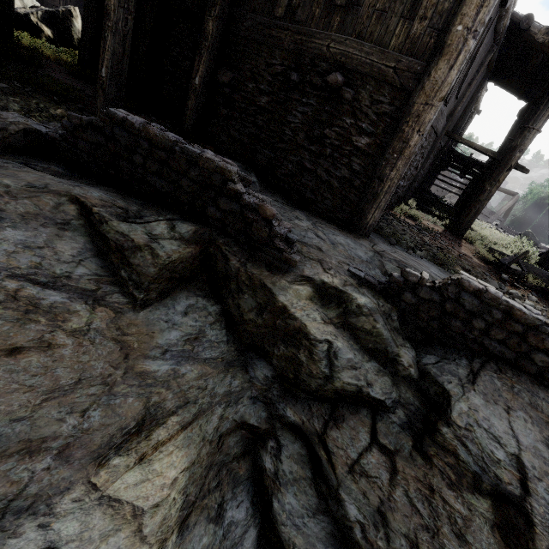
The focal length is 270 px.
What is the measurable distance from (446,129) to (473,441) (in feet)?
29.9

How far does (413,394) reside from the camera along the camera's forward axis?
3395mm

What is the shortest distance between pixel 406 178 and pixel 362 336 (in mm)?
6035

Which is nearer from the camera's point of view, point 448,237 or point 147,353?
point 147,353

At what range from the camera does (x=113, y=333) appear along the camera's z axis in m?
2.60

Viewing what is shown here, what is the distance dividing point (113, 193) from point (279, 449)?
3793 mm

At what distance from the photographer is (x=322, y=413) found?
3.39m

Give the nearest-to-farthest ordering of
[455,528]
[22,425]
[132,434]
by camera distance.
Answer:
1. [22,425]
2. [132,434]
3. [455,528]

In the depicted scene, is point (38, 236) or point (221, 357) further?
point (221, 357)

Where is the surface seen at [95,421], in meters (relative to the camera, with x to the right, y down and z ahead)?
(-1.43, 1.17, 2.19)

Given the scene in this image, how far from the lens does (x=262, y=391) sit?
346 cm

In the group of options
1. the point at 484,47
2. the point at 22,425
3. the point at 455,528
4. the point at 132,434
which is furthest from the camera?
the point at 484,47

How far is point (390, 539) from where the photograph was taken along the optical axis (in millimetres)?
2793

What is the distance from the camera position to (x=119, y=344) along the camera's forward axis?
8.51 ft

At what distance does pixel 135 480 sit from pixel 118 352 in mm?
1037

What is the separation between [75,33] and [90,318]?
14.3 metres

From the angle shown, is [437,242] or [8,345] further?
[437,242]

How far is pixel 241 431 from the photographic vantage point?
10.7 ft

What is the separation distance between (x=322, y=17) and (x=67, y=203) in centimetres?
552

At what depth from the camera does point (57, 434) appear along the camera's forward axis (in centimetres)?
200

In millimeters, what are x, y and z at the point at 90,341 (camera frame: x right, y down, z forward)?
(-1630, 597, 2432)

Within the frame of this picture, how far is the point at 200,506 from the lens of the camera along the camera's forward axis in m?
2.66

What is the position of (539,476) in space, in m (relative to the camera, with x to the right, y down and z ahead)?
(2.69, 2.05, 2.79)
